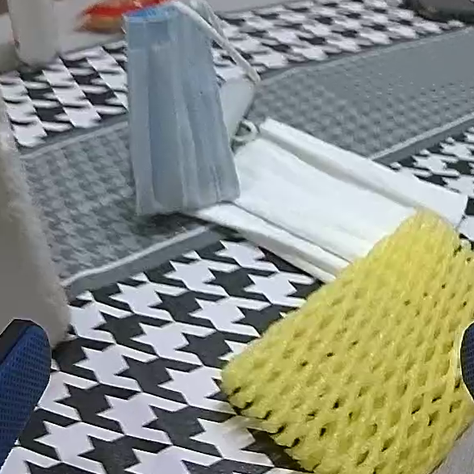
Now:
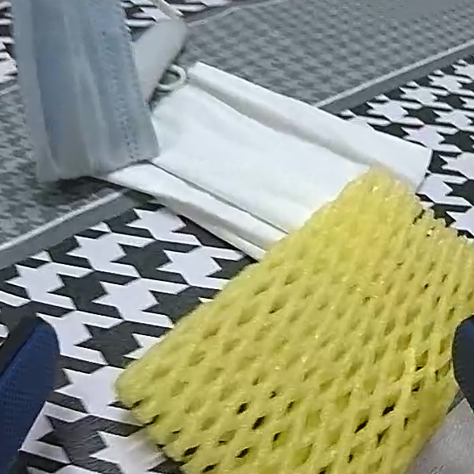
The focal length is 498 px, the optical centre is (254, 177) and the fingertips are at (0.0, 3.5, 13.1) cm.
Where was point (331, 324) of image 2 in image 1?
[391, 329]
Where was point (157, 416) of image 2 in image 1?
[256, 398]
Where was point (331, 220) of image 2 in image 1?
[389, 249]
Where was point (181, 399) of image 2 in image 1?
[275, 385]
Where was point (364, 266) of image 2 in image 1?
[416, 286]
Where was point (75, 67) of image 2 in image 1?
[178, 120]
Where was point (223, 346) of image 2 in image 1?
[308, 344]
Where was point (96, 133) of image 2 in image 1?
[190, 176]
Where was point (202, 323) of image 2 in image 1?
[292, 326]
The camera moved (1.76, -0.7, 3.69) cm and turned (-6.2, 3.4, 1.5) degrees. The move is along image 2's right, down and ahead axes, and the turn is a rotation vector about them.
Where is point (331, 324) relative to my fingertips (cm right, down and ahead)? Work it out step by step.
Same point in image 1: (391, 329)
Lens distortion: too large to triangulate
Depth by eye ≈ 13.0 cm
Right of the camera ≈ 2.1 cm
Down from the camera ≈ 4.0 cm
From the fingertips = (right, down, depth) - fingertips = (2.1, 4.0, 13.0) - (0.0, 3.5, 13.1) = (2.1, 0.5, -0.1) cm
Between the fingers? maybe
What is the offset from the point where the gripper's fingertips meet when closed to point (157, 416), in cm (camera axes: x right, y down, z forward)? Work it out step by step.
Same point in image 1: (256, 398)
Lens distortion: large, but it has little effect on this depth
With the camera's turn undone = (256, 398) rotated by (6.2, -3.4, -1.5) degrees = (232, 337)
Shift in y = 337 - 416 = -79 px
Pixels from centre = 337 - 177 = 160 px
Depth = (focal length · move down - pixels from centre · move ahead) / shift = (498 · (-0.7) - 160 · 3.69) / (-79) = (-348.6 - 590.4) / (-79) = -939 / (-79) = 11.9 cm
Right of the camera ≈ -2.5 cm
Down from the camera ≈ 6.3 cm
From the fingertips = (right, down, depth) - fingertips = (-2.5, 6.3, 11.9) - (0.0, 3.5, 13.1) = (-2.5, 2.8, -1.2) cm
Between the fingers? no
